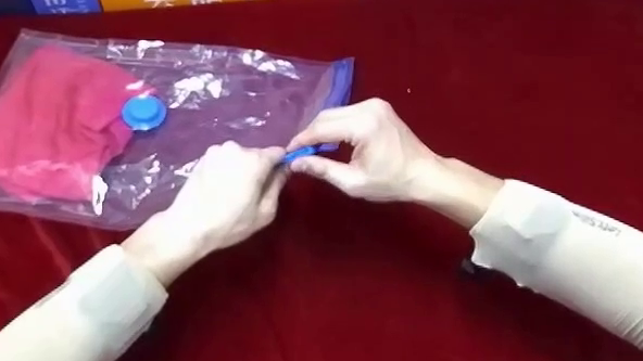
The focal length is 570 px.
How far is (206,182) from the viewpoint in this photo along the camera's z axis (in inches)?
20.78

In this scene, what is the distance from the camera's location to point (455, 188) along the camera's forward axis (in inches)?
20.25

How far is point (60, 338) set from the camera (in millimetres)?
430

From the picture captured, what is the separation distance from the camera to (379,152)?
1.694 feet

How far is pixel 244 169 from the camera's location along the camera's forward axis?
1.729 feet

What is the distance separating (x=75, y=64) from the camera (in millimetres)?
745

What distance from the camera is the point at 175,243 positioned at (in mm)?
497

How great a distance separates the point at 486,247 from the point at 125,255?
12.27 inches

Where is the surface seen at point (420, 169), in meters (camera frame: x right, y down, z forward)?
(0.088, -0.010, 0.522)

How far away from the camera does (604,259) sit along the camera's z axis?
0.466 m

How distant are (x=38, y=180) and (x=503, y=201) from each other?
0.507 meters

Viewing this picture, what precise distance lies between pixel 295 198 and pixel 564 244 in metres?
0.303

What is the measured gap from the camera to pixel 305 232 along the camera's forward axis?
0.655 metres

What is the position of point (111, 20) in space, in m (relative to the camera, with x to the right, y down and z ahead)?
(-0.321, -0.244, 0.836)

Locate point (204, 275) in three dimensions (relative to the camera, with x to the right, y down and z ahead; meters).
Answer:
(-0.126, 0.102, 0.620)

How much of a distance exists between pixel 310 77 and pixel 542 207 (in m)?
0.372
